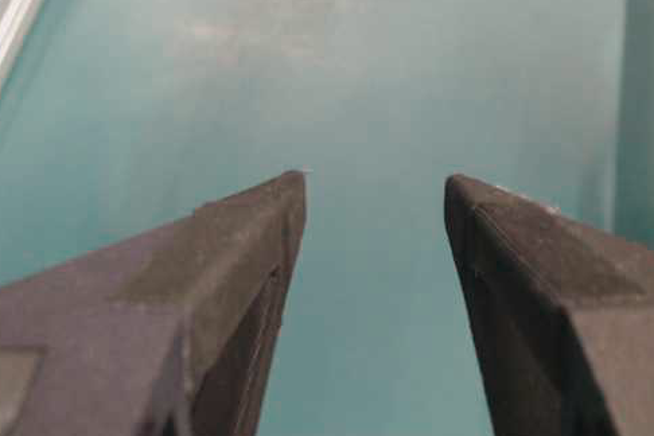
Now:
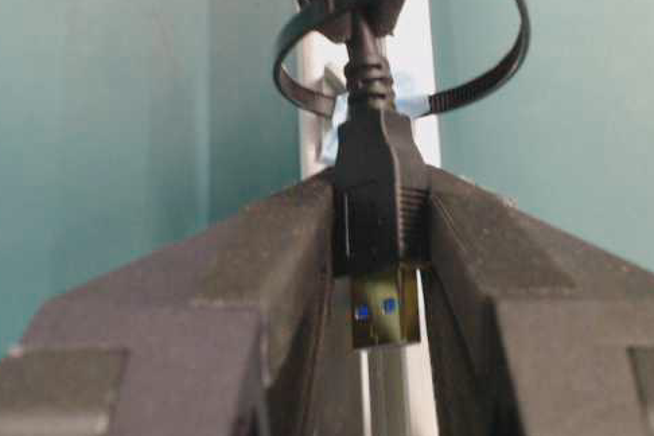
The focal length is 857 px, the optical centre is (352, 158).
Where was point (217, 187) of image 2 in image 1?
hidden
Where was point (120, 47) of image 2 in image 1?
[555, 153]
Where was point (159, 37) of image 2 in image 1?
[582, 151]
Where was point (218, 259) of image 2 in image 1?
on the gripper
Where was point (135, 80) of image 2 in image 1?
[564, 177]
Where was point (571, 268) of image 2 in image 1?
on the gripper
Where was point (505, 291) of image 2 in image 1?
on the gripper
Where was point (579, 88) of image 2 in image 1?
out of view
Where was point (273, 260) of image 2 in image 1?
on the gripper
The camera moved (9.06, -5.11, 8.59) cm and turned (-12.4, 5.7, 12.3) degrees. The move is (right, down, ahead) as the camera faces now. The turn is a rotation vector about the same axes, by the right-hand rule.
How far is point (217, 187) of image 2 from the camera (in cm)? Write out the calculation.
Same point in image 1: hidden, so can't triangulate
Depth ≈ 20.5 cm
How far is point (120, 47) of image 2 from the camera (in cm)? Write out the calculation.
Same point in image 1: (555, 153)
Lens distortion: small
Corrected for the turn = (555, 153) rotated by (12.4, -5.7, -12.3) degrees = (446, -68)
Parallax in x = 446 − 120 = 326 px
Pixels from centre = 446 − 352 = 94 px
Depth = (focal length × move right − pixels from centre × move ahead) ÷ parallax = (857 × 9.06 − 94 × 8.59) ÷ 326 = (7764.42 − 807.46) ÷ 326 = 6956.96 ÷ 326 = 21.3 cm
